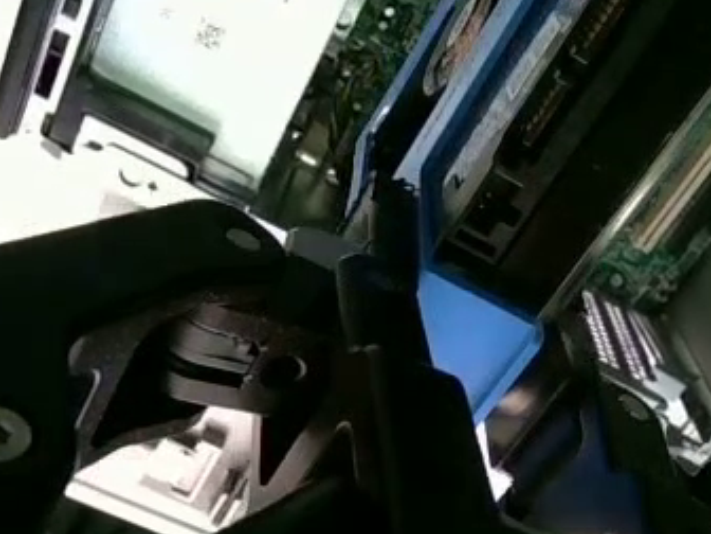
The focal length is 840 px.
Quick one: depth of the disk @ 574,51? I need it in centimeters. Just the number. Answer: 12.9
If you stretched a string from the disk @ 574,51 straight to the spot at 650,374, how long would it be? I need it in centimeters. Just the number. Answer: 32.6
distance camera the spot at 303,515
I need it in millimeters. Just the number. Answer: 78
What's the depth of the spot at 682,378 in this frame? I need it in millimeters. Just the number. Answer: 414
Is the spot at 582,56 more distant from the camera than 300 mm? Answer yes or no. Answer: no
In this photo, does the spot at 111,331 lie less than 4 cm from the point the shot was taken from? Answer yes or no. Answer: no
